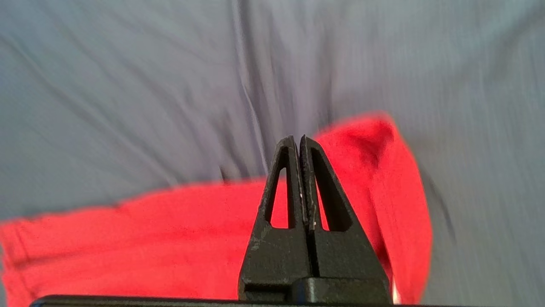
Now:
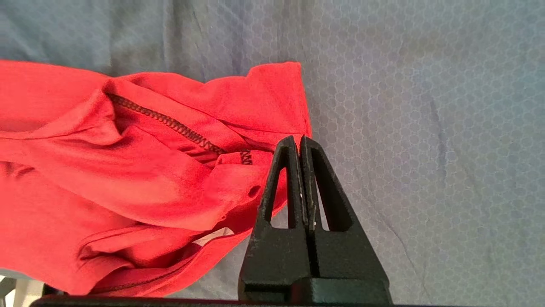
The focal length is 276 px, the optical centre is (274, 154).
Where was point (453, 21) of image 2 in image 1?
[439, 141]
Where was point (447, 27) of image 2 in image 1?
[436, 145]
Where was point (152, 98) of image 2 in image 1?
[248, 216]
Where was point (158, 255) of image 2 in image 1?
out of view
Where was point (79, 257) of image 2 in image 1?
out of view
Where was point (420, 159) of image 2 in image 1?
[442, 240]
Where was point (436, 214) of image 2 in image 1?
[470, 286]
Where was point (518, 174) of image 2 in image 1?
[532, 246]
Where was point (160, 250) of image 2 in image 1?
out of view
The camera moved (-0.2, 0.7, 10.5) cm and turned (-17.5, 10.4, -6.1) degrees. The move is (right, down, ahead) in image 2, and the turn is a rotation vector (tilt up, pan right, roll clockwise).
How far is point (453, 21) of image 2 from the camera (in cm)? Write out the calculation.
Match in image 1: (439, 141)
Lens distortion: small
With the camera's turn undone = (439, 141) rotated by (17.5, -10.4, 6.1) degrees = (388, 73)
Shift in x = 388 - 453 = -65 px
Pixels from centre = 388 - 274 = 114 px
Depth = (focal length * move right - pixels from centre * move ahead) / shift = (276 * (-0.2) - 114 * 10.5) / (-65) = (-55.2 - 1197) / (-65) = -1252.2 / (-65) = 19.3 cm
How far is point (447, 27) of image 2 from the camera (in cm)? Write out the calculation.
Match in image 1: (436, 145)
Lens distortion: small
With the camera's turn undone = (436, 145) rotated by (17.5, -10.4, 6.1) degrees = (385, 76)
Shift in x = 385 - 447 = -62 px
Pixels from centre = 385 - 274 = 111 px
Depth = (focal length * move right - pixels from centre * move ahead) / shift = (276 * (-0.2) - 111 * 10.5) / (-62) = (-55.2 - 1165.5) / (-62) = -1220.7 / (-62) = 19.7 cm
